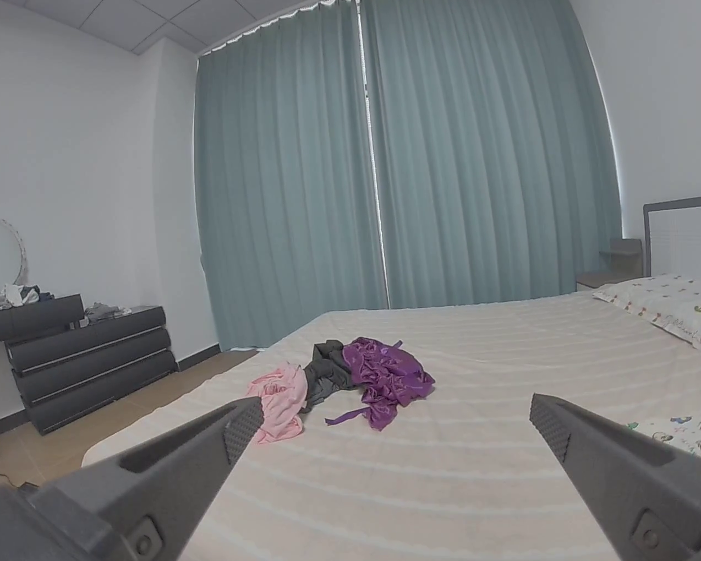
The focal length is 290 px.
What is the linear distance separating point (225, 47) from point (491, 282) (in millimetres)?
3108

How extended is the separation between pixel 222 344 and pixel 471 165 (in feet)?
8.208

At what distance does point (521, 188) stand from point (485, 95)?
0.669 metres

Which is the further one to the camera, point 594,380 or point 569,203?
point 569,203

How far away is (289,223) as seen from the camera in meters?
2.091

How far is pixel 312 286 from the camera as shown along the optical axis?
210.0 centimetres

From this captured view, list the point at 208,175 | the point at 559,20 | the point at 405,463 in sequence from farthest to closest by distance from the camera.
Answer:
the point at 208,175 > the point at 559,20 > the point at 405,463

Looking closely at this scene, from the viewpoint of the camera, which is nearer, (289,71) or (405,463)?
(405,463)

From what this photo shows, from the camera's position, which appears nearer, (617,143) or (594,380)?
(594,380)

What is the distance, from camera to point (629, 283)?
886 millimetres

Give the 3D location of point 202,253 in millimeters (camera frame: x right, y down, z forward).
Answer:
(-1319, -222, 2432)

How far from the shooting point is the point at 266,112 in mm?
2053

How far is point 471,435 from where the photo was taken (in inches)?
19.68

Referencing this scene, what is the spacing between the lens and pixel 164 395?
5.781 ft

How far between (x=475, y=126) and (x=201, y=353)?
2.783 m

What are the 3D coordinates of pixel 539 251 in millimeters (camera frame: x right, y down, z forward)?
(1192, -174, 1559)

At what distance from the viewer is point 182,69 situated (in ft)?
6.912

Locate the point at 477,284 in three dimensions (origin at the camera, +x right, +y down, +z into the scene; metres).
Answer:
(0.813, 0.032, 1.717)

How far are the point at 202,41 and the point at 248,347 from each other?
2868 mm

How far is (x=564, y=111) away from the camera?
1342 mm

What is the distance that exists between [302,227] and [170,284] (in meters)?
1.205

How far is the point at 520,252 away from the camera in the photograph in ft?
5.244

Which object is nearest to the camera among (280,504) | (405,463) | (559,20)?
(280,504)
